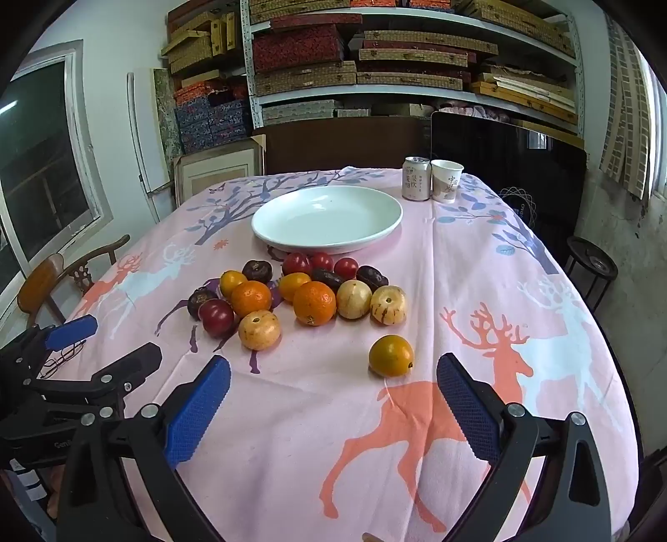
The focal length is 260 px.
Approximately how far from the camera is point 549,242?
42.70 inches

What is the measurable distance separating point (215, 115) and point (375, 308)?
1616mm

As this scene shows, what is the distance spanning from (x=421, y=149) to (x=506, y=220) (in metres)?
0.899

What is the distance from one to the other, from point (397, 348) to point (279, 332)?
12.9 cm

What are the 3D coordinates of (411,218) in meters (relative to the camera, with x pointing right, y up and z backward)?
(0.142, 0.122, -0.454)

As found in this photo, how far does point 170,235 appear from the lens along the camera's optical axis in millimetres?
475

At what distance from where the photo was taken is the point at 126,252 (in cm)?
43.9

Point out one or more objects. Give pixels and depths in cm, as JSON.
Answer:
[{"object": "can", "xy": [416, 178], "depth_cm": 49.1}]

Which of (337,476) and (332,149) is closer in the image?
(337,476)

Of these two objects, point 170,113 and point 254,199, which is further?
point 170,113

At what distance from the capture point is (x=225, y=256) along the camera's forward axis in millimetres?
398

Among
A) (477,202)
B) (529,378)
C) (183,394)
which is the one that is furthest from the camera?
(477,202)

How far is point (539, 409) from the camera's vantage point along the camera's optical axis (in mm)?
158

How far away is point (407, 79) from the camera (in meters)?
0.914

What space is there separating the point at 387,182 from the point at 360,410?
57.3 centimetres

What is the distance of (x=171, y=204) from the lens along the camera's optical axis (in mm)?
1402

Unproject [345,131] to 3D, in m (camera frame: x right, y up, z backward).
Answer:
(0.051, 0.767, -1.126)

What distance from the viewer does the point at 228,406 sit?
19.7cm
